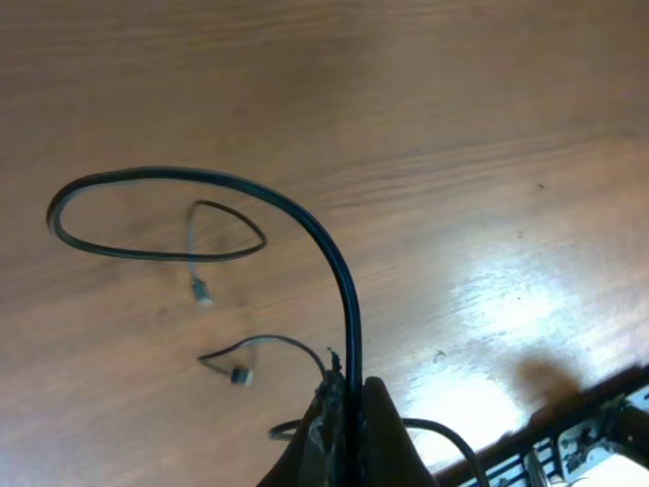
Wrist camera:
Operator: Which has the larger depth value, point (532, 173) or point (315, 84)?
Robot: point (532, 173)
Operator: Measure the straight-line distance from point (122, 367) to point (112, 73). Give it in millimeters.
Robot: 241
Operator: Give me the range from the camera to point (152, 309). Give it in millimeters.
Robot: 387
Operator: Not the pixel distance, the real one: how far is point (315, 84) from point (152, 309)? Give it in millimeters.
Robot: 248
Operator: How far back from the lens is point (122, 367)? Give it in millimeters.
Robot: 384
Operator: At what distance from the camera does point (192, 187) appear? Give it in millimeters.
Robot: 389
Operator: What depth does the camera see point (112, 73) at? Give it in millimeters.
Robot: 365
